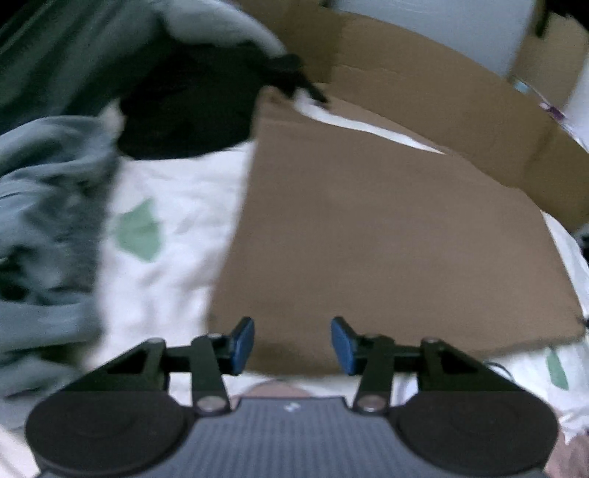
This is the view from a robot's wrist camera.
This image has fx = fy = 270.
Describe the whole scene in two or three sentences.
A large brown piece of fabric is spread out over a white sheet with green leaf shapes on it. Grey fabric is bunched up on the left, and a black item lies near the top. A dark two-fingered gripper with blue tips reaches in from the bottom edge.

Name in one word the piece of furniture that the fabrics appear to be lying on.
Bed

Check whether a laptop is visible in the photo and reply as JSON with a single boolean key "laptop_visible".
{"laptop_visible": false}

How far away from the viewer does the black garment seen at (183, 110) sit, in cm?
That's 28.1 centimetres.

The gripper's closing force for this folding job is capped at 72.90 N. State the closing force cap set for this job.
72.90 N

